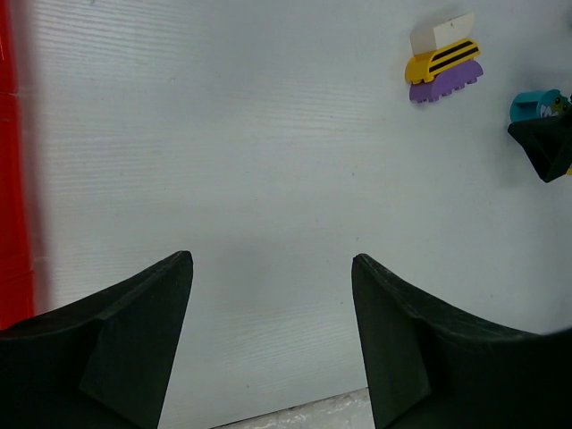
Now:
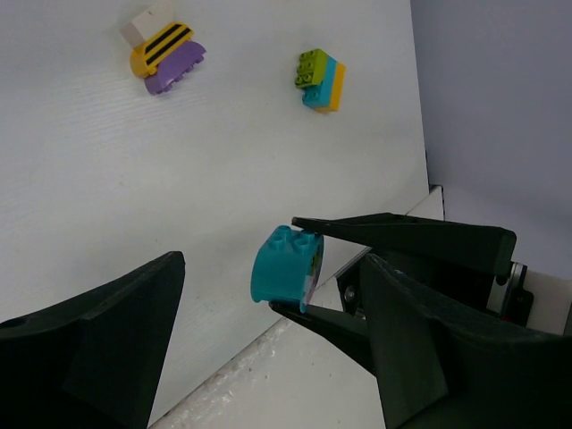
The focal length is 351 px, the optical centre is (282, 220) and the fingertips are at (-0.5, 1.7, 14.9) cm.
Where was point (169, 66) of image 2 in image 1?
[445, 79]
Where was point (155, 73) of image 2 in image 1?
[431, 82]
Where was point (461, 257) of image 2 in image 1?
out of view
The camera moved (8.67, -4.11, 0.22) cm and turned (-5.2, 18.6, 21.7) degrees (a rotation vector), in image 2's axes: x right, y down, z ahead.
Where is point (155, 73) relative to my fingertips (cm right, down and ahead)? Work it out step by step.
Match in image 1: (431, 82)
Lens distortion: small
Without the rotation = (431, 82) rotated by (5.2, -18.6, -21.7) degrees = (250, 29)
Shift in x = 250 − 155 = 95 px
Pixels from centre = 250 − 282 = -32 px
Depth = (focal length × move right − pixels from centre × move ahead) / shift = (351 × 8.67 − (-32) × 0.22) / 95 = (3043.17 − (-7.04)) / 95 = 3050.21 / 95 = 32.1 cm
Right of the camera = (x − centre x) × depth / focal length = (155 − 282) × 32.1 / 351 = -11.6 cm
Down from the camera = (y − centre y) × depth / focal length = (73 − 220) × 32.1 / 351 = -13.4 cm
From the fingertips = (right, down, depth) − fingertips = (-11.6, -13.4, 32.1) − (-0.5, 1.7, 14.9) = (-11.1, -15.1, 17.2) cm
Would closing now pinch that exact spot? no
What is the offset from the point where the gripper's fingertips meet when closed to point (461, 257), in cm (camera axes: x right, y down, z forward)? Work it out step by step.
Match in image 1: out of view, so can't triangulate
Depth by eye ≈ 17.4 cm
Right of the camera = (x − centre x) × depth / focal length = (461 − 282) × 17.4 / 351 = 8.9 cm
Down from the camera = (y − centre y) × depth / focal length = (257 − 220) × 17.4 / 351 = 1.8 cm
From the fingertips = (right, down, depth) − fingertips = (8.9, 1.8, 17.4) − (-0.5, 1.7, 14.9) = (9.4, 0.1, 2.5) cm
Would closing now pinch that exact spot? no
